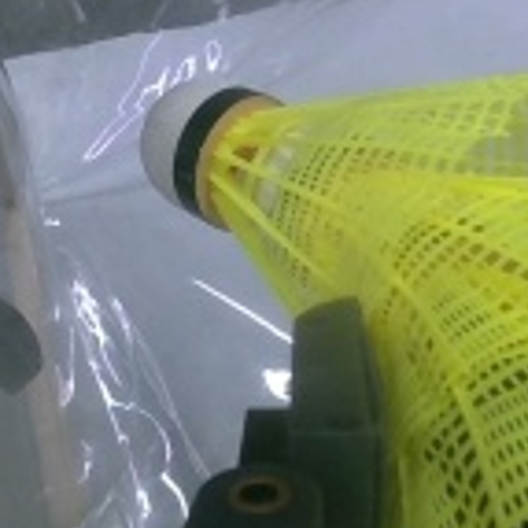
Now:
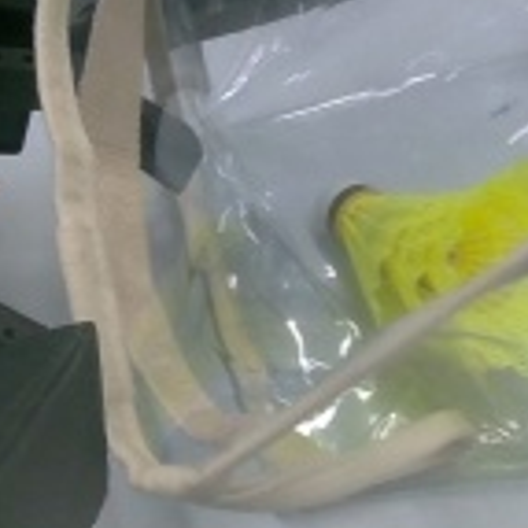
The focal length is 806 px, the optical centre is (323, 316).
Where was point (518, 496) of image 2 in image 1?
out of view
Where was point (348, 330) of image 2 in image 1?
out of view
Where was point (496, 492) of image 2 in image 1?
out of view
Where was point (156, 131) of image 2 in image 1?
out of view
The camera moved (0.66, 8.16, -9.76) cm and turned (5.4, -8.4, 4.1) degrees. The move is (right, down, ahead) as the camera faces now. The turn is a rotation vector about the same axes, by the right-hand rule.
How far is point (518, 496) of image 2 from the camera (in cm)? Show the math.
Match in image 1: out of view, so can't triangulate
Estimated depth ≈ 27.8 cm
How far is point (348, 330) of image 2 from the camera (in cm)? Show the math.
Match in image 1: out of view, so can't triangulate
Estimated depth ≈ 32.0 cm
